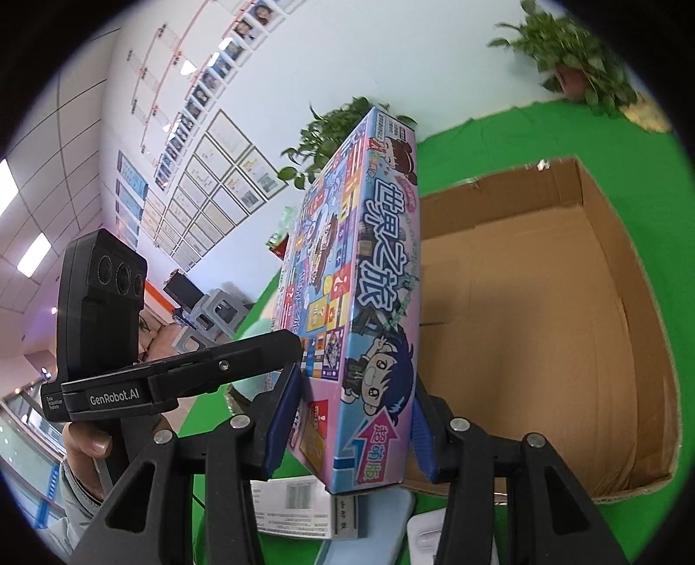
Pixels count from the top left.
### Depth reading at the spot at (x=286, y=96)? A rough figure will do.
0.90 m or so.

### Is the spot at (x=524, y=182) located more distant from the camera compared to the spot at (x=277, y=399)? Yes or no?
yes

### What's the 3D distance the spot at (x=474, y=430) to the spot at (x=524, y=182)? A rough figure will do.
Straight line: 0.33 m.

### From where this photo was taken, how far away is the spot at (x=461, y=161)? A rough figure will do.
I'd estimate 0.55 m.

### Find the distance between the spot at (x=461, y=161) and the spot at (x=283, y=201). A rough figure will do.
I get 1.10 m.

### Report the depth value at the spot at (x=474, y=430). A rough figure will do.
The camera is 0.07 m from the spot at (x=474, y=430).

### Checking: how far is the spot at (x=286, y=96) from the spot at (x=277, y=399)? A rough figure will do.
Around 1.26 m.

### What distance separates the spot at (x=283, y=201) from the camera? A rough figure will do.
1.41 m or so.

